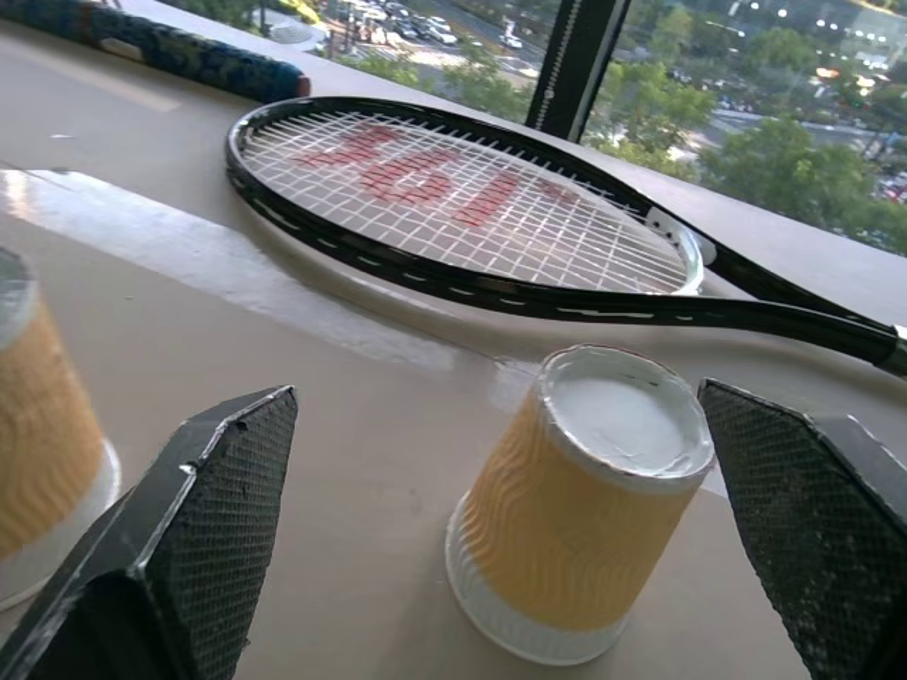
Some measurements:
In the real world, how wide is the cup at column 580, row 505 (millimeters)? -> About 45 millimeters.
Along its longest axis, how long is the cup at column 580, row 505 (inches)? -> About 3.2 inches.
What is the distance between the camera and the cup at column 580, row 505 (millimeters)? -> About 118 millimeters.
